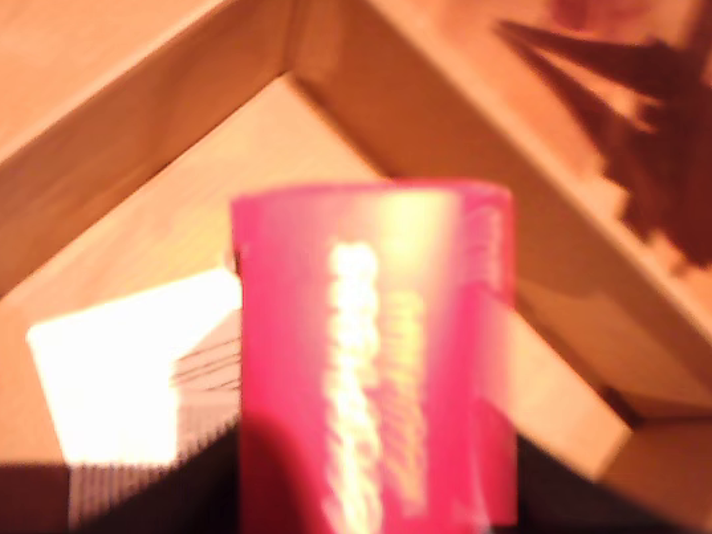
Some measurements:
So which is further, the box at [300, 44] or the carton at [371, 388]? I'd go with the box.
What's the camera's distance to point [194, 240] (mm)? 209 millimetres.
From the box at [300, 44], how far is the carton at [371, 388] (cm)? Somewhere around 17.0 centimetres.
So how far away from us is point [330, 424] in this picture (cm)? Depth: 7.3 centimetres.
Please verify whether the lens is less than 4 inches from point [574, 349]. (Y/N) N
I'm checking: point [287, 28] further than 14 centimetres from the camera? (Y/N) Y
